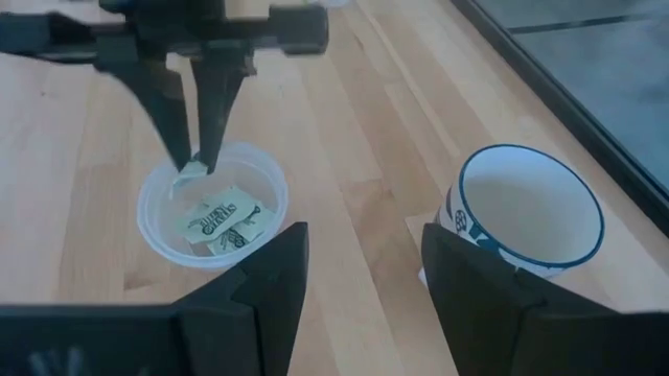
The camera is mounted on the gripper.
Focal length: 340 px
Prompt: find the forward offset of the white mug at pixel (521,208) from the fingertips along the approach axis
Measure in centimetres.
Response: 12.2 centimetres

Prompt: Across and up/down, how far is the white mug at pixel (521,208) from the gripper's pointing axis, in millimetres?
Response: right: 122 millimetres, down: 41 millimetres

